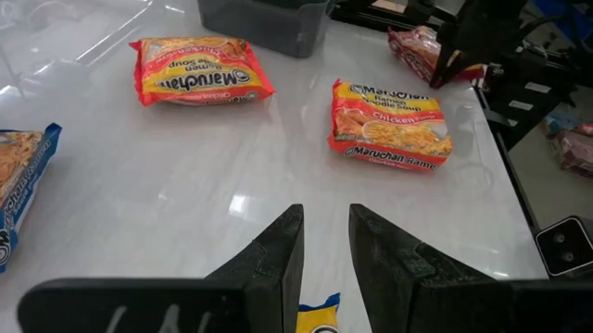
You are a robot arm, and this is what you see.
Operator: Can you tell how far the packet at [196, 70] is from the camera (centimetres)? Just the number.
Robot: 31.1
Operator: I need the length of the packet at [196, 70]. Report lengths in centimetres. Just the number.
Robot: 13.8
